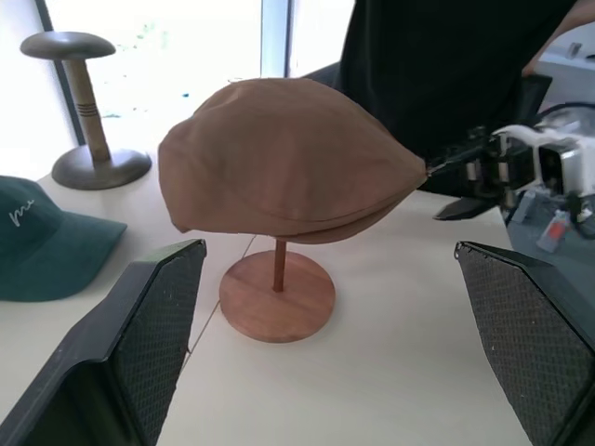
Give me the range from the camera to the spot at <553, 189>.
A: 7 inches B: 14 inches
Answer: B
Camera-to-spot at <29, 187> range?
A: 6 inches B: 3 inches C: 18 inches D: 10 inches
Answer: C
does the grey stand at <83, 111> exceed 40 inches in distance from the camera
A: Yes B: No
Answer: B
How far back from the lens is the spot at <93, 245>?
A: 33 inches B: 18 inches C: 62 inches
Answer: B
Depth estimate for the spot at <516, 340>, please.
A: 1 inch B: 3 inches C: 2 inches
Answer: B
